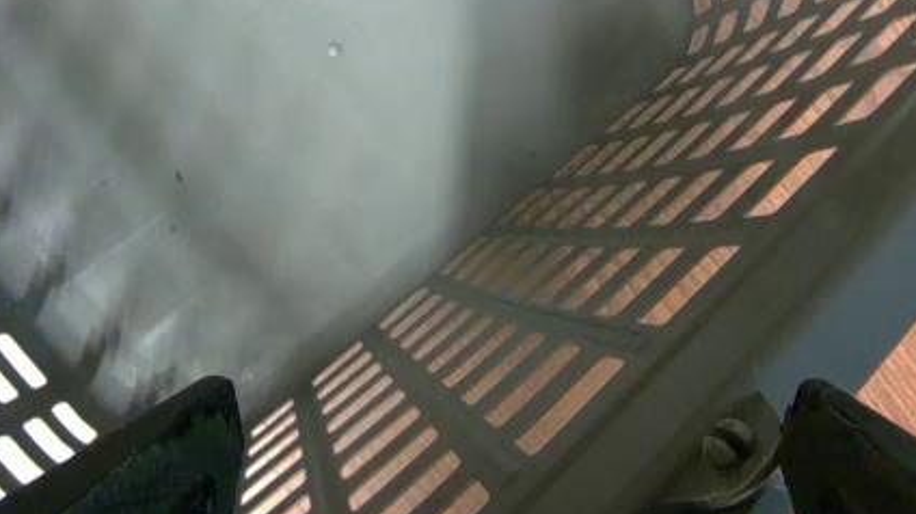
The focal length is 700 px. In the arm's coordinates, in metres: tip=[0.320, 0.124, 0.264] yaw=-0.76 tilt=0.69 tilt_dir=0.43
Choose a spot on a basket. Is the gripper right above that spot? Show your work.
Basket: pixel (430, 102)
Where the gripper would land: (348, 331)
Error right in the picture: about 0.036 m
Error up in the picture: about 0.114 m
Picture right, in the arm's axes = (cos(yaw), sin(yaw)) = (cos(-0.76), sin(-0.76)) = (0.725, -0.689)
Picture up, in the arm's axes = (-sin(yaw), cos(yaw)) = (0.689, 0.725)
Move = error right * picture right + error up * picture up = 0.036 * (0.725, -0.689) + 0.114 * (0.689, 0.725) = (0.105, 0.058) m
Goal = tip + move = (0.320, 0.124) + (0.105, 0.058) = (0.425, 0.182) m
Distance to move = sqrt(0.105^2 + 0.058^2) = 0.120 m
Lined up (within 0.02 m)? 0.120 >= 0.02, so no
